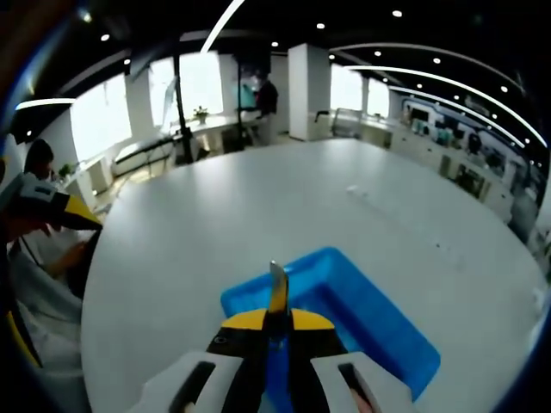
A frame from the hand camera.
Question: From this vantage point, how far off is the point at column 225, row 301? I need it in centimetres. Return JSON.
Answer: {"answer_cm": 13.4}

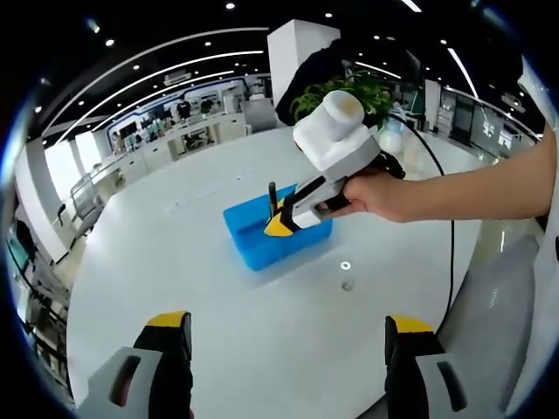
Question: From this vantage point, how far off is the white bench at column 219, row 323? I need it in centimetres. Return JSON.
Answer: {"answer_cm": 21.9}

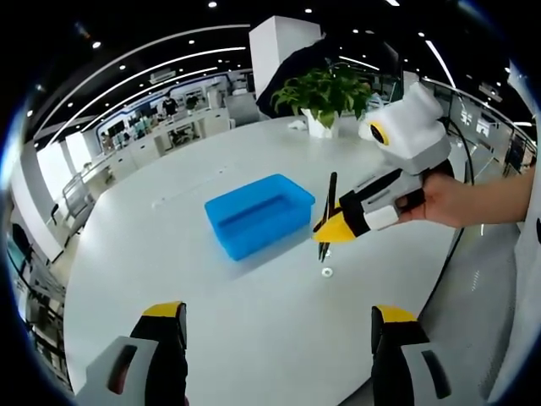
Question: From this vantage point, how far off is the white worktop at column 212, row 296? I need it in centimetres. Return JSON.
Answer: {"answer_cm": 23.5}

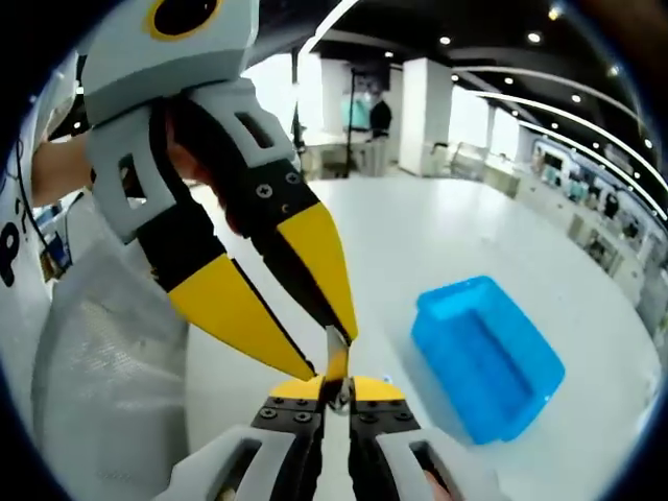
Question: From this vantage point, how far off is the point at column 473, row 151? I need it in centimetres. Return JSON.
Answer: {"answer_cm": 188.3}

